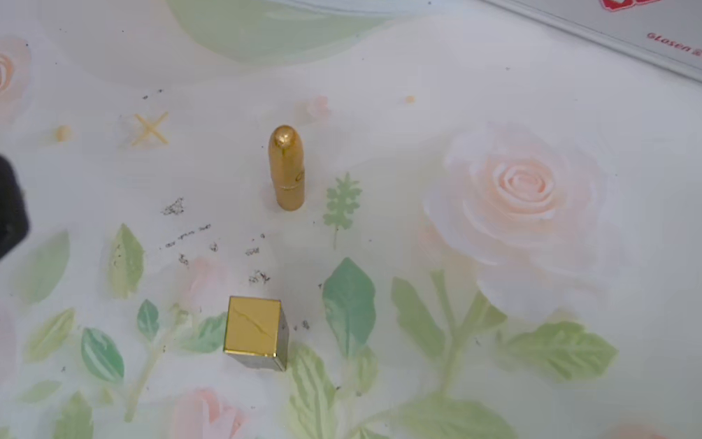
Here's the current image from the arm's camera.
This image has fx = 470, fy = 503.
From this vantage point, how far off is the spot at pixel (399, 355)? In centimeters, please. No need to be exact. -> Approximately 27 cm.
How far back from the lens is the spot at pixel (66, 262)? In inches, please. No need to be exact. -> Its depth is about 11 in.
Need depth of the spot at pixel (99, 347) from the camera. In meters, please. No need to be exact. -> 0.26 m, roughly.
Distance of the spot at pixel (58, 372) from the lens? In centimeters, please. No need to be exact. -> Somewhere near 25 cm.
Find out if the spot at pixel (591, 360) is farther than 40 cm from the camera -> no
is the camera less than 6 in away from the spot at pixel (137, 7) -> no
